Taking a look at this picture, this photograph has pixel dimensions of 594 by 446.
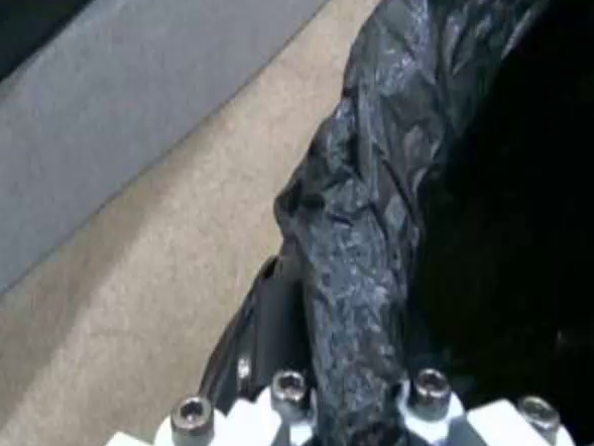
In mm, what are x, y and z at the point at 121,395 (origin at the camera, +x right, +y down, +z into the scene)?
(-169, 124, 458)

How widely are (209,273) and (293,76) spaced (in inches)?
11.39

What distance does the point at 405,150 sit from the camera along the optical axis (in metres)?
0.116

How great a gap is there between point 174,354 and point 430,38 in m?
0.415

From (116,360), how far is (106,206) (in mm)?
155

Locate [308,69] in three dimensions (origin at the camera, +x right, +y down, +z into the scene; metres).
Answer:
(0.016, -0.168, 0.734)

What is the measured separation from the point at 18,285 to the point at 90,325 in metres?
0.088

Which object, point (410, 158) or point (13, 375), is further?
point (13, 375)

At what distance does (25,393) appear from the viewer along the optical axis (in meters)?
0.451

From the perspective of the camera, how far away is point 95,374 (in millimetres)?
466

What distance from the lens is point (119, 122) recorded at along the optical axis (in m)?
0.529

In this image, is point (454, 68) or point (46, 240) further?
point (46, 240)

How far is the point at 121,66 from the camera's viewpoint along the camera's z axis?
50.0 cm

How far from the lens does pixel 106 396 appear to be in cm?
45.7

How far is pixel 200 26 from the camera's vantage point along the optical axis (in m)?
0.577

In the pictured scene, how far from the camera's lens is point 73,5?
1.410 ft
